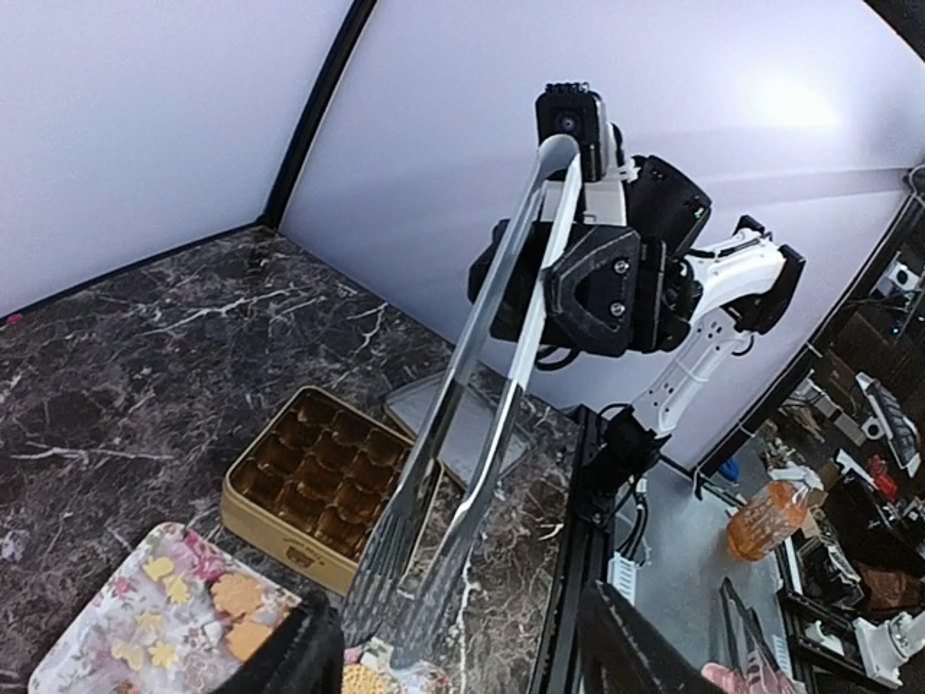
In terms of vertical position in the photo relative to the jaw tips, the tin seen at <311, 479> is further up.
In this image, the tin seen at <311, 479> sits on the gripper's left.
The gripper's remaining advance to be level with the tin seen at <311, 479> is 295 millimetres.
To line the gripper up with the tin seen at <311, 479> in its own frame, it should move 135 millimetres to the left and 206 millimetres down.
